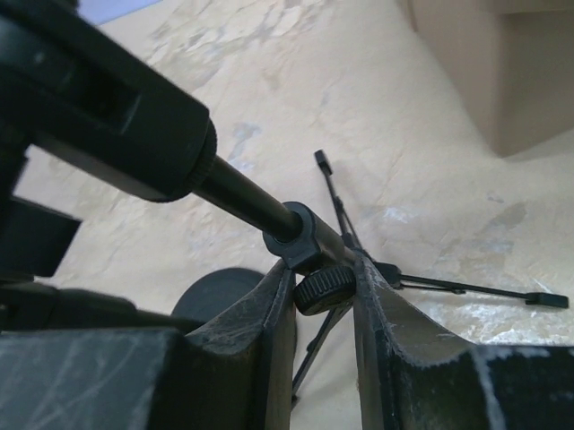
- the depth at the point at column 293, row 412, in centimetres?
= 26.5
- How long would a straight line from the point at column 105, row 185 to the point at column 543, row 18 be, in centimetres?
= 42.0
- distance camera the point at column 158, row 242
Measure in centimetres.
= 37.7
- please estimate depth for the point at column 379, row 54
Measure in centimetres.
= 34.9
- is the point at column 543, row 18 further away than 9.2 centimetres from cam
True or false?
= true
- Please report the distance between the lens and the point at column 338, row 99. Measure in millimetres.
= 349
